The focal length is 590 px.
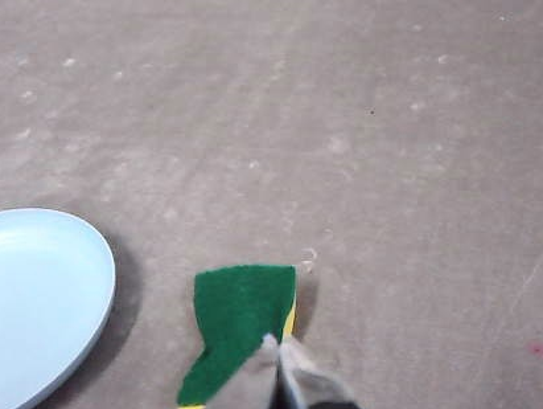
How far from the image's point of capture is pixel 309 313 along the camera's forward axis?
1.294ft

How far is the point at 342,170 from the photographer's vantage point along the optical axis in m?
0.500

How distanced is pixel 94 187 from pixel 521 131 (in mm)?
370

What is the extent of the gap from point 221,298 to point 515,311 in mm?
185

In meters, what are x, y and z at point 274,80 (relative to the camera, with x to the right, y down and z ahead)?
(0.003, -0.128, 0.622)

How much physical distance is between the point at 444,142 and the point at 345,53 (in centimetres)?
18.4

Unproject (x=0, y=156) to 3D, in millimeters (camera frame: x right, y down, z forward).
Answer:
(-263, -46, 589)

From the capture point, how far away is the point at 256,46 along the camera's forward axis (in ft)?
2.239

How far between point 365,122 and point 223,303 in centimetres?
25.2

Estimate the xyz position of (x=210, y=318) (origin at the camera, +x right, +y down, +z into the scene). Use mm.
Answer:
(-38, 71, 366)

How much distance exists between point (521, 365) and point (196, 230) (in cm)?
25.4

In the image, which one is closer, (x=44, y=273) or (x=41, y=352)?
(x=41, y=352)

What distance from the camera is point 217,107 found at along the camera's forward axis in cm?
59.9

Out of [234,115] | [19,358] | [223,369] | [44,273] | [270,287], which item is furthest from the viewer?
[234,115]

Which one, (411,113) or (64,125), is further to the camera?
(64,125)

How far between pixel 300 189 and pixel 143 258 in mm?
137

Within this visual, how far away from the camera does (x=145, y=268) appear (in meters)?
0.450

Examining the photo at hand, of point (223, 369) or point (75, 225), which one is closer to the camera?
point (223, 369)

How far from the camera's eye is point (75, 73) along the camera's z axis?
0.694m

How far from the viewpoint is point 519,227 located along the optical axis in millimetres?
423

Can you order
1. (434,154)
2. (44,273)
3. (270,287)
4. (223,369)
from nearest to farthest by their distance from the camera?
1. (223,369)
2. (270,287)
3. (44,273)
4. (434,154)

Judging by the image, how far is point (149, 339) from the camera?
398mm

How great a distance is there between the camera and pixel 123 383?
0.375 m
